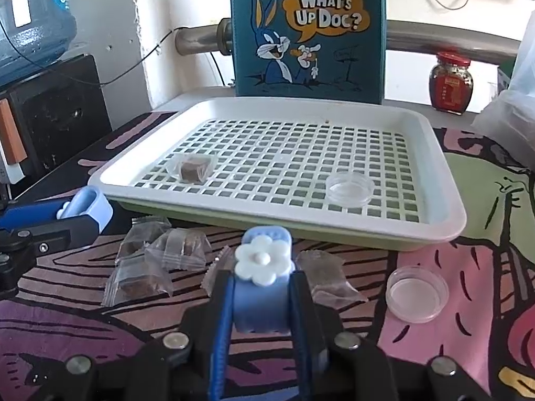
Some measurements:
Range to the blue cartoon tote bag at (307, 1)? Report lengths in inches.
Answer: About 17.7 in.
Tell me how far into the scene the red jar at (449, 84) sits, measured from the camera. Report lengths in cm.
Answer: About 45.1 cm.
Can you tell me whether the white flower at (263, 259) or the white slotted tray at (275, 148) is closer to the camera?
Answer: The white flower.
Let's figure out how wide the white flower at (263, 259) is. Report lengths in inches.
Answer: About 0.8 in.
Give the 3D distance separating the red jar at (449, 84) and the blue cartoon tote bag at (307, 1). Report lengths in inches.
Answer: About 10.8 in.
